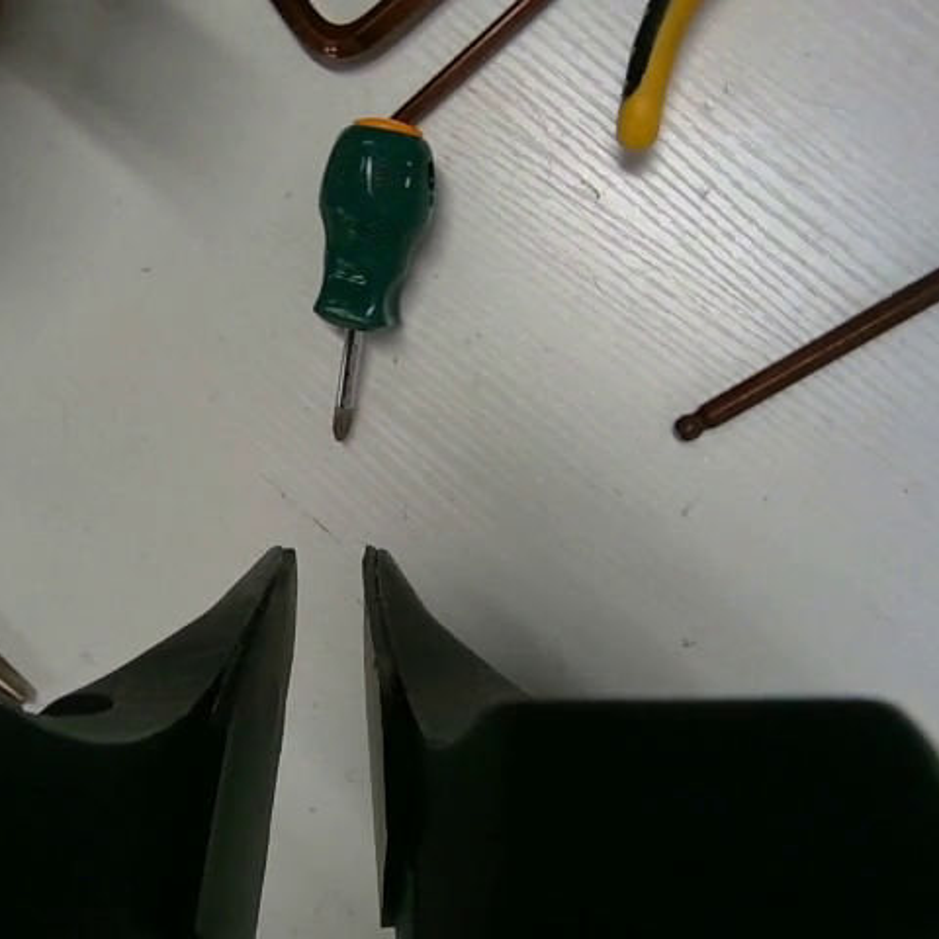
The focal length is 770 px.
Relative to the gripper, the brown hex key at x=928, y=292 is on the right.
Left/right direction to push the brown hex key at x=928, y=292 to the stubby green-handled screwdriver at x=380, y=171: left.
